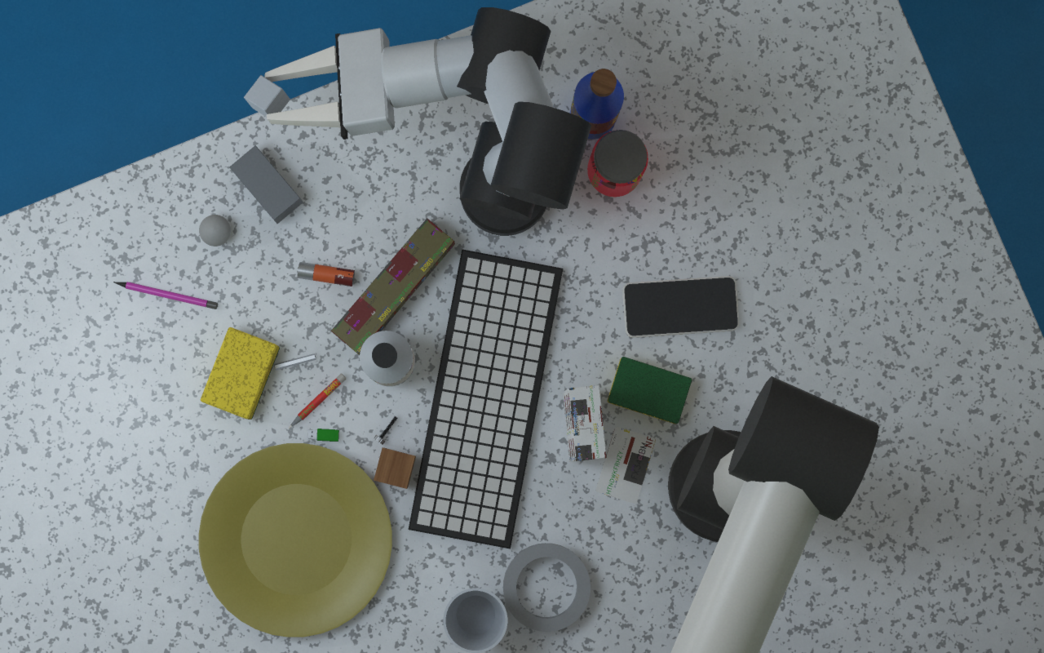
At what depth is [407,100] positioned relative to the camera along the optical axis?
7.604 feet

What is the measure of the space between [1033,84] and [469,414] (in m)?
1.225

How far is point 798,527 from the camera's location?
199.6cm

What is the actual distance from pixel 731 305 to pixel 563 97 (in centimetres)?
34.0

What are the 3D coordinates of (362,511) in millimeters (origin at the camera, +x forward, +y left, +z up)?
(2519, 199, -231)

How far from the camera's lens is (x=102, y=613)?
251.5 cm

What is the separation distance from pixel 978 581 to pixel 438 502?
686mm

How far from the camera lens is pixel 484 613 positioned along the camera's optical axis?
252.0 cm

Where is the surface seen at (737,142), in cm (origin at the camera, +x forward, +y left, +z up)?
(257.1, -27.5, 23.4)

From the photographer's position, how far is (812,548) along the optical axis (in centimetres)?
253.7

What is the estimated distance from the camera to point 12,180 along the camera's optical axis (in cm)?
317.5

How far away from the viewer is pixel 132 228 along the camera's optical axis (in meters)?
2.549

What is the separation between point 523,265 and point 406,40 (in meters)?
0.783

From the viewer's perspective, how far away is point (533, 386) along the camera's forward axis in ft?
8.292
